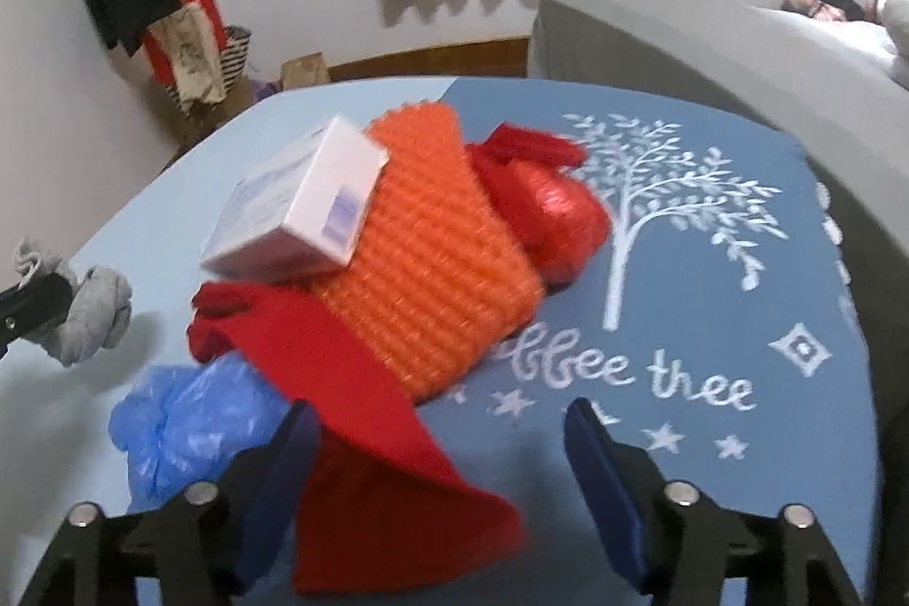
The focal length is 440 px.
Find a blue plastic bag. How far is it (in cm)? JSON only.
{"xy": [191, 424], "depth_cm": 11.8}
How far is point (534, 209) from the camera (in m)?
0.16
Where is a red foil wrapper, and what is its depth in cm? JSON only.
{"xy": [556, 216], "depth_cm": 16.2}
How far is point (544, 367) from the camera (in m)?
0.17
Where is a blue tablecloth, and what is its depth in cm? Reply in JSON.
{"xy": [692, 331], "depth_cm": 16.8}
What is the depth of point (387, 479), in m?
0.13
